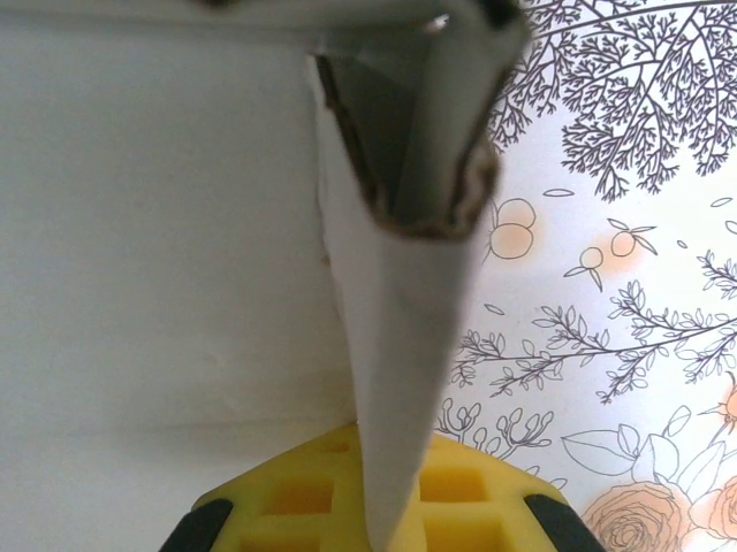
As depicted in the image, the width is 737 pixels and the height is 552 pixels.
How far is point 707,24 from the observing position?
0.344 feet

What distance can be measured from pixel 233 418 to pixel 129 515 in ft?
0.13

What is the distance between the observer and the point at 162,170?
9.5 centimetres

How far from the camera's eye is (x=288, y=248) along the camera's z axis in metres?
0.10

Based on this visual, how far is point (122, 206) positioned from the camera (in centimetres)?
9.6

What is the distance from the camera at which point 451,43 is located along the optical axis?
9.6cm

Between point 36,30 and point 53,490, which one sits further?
point 53,490

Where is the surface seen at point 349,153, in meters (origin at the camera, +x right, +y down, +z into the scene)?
(-0.005, -0.025, 0.093)

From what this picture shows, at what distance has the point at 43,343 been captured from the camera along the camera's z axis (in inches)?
3.97

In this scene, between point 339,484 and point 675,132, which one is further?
point 675,132

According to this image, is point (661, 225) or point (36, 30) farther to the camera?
point (661, 225)

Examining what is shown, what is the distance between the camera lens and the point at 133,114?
0.09 meters

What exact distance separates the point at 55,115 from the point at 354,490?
9.3 cm

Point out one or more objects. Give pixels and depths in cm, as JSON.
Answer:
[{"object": "box floor", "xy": [161, 230], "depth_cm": 9.8}]

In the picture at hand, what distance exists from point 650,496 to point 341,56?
15.1 cm

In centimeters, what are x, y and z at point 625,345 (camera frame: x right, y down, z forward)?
(6.9, 1.9, 12.2)

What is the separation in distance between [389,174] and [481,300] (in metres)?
0.04

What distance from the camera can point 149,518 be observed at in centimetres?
11.6
